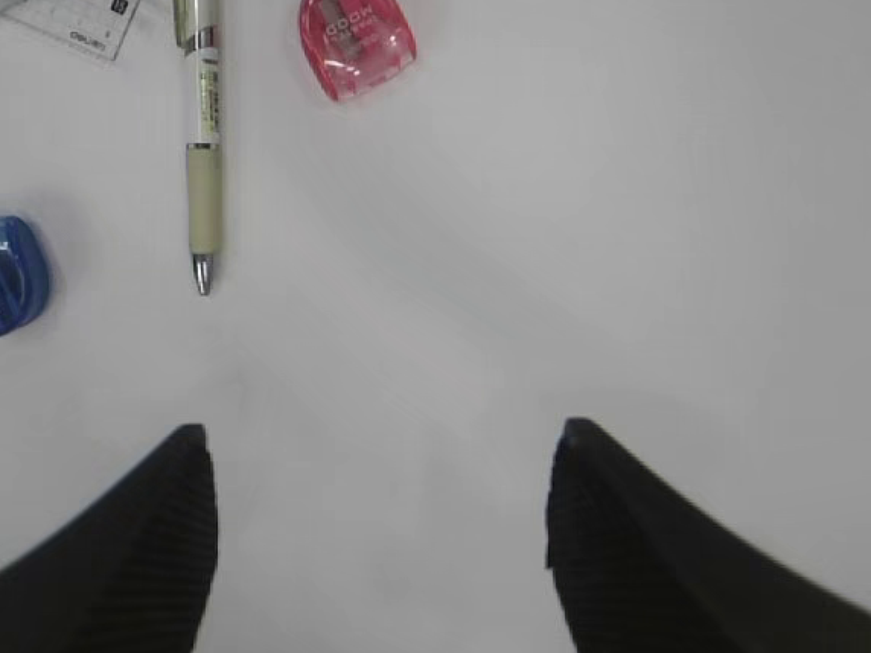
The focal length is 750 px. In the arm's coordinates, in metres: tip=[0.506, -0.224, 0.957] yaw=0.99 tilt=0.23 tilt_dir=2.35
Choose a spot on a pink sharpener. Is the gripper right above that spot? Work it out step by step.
Pink sharpener: pixel (358, 40)
Going straight down, the gripper lands at: (350, 262)
Offset right in the image ≈ 0.004 m
Offset up in the image ≈ 0.080 m
Image right, in the arm's axes = (cos(yaw), sin(yaw)) = (cos(0.99), sin(0.99)) = (0.549, 0.836)
Image up, in the arm's axes = (-sin(yaw), cos(yaw)) = (-0.836, 0.549)
Move = offset right × image right + offset up × image up = 0.004 × (0.549, 0.836) + 0.080 × (-0.836, 0.549) = (-0.065, 0.047) m
Target = tip + move = (0.506, -0.224) + (-0.065, 0.047) = (0.441, -0.177) m
Length of the move = √((-0.065)² + 0.047²) = 0.080 m
Lined up (within 0.02 m)? 0.080 ≥ 0.02, so no
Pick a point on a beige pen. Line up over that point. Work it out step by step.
Beige pen: pixel (206, 159)
Going straight down, the gripper lands at: (350, 262)
Offset right in the image ≈ -0.051 m
Offset up in the image ≈ 0.039 m
Image right, in the arm's axes = (cos(yaw), sin(yaw)) = (cos(0.99), sin(0.99)) = (0.549, 0.836)
Image up, in the arm's axes = (-sin(yaw), cos(yaw)) = (-0.836, 0.549)
Move = offset right × image right + offset up × image up = -0.051 × (0.549, 0.836) + 0.039 × (-0.836, 0.549) = (-0.061, -0.021) m
Target = tip + move = (0.506, -0.224) + (-0.061, -0.021) = (0.445, -0.245) m
Length of the move = √((-0.061)² + (-0.021)²) = 0.065 m
Lined up already (within 0.02 m)? 0.065 ≥ 0.02, so no
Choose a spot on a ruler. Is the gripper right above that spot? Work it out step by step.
Ruler: pixel (87, 11)
Going straight down, the gripper lands at: (350, 262)
Offset right in the image ≈ -0.091 m
Offset up in the image ≈ 0.090 m
Image right, in the arm's axes = (cos(yaw), sin(yaw)) = (cos(0.99), sin(0.99)) = (0.549, 0.836)
Image up, in the arm's axes = (-sin(yaw), cos(yaw)) = (-0.836, 0.549)
Move = offset right × image right + offset up × image up = -0.091 × (0.549, 0.836) + 0.090 × (-0.836, 0.549) = (-0.125, -0.027) m
Target = tip + move = (0.506, -0.224) + (-0.125, -0.027) = (0.381, -0.251) m
Length of the move = √((-0.125)² + (-0.027)²) = 0.128 m
Lined up (within 0.02 m)? 0.128 ≥ 0.02, so no
